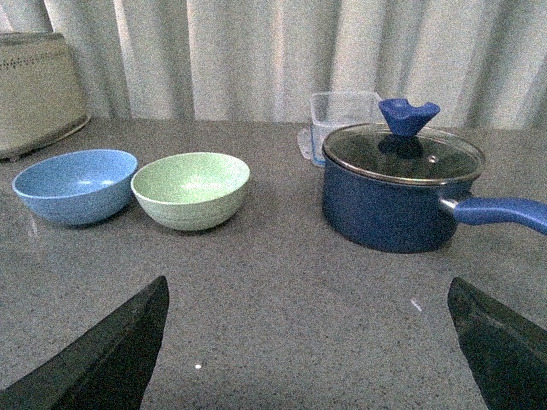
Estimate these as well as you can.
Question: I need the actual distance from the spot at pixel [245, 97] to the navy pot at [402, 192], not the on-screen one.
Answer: 551 millimetres

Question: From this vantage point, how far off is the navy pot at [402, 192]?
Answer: 316 millimetres

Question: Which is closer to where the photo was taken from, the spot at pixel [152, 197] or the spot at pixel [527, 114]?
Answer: the spot at pixel [152, 197]

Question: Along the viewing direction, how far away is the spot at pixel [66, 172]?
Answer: 447 millimetres

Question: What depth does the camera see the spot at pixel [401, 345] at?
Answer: 263 millimetres

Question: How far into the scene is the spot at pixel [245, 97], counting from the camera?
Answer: 777 millimetres

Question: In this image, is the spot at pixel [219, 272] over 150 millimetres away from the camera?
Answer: yes

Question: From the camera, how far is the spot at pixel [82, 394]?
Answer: 62 millimetres

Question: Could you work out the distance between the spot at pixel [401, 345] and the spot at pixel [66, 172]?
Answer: 445 millimetres

